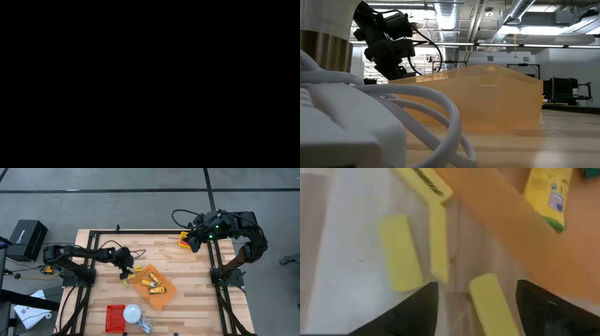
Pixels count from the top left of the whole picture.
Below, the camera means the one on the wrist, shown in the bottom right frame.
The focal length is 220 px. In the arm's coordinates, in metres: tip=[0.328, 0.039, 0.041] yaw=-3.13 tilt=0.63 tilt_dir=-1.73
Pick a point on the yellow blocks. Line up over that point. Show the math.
Yellow blocks: pixel (493, 314)
Spot straight below the gripper: (465, 297)
Gap right in the image ≈ 0.019 m
Gap up in the image ≈ -0.013 m
Image right, in the arm's axes = (cos(yaw), sin(yaw)) = (cos(-3.13), sin(-3.13)) = (-1.000, -0.012)
Image up, in the arm's axes = (-sin(yaw), cos(yaw)) = (0.012, -1.000)
Move = gap right · image right + gap up · image up = 0.019 · (-1.000, -0.012) + (-0.013) · (0.012, -1.000) = (-0.019, 0.013) m
Goal = tip + move = (0.328, 0.039) + (-0.019, 0.013) = (0.309, 0.052) m
Distance to move = √((-0.019)² + 0.013²) = 0.023 m
Lined up before the move (within 0.02 m)? 0.023 ≥ 0.02, so no
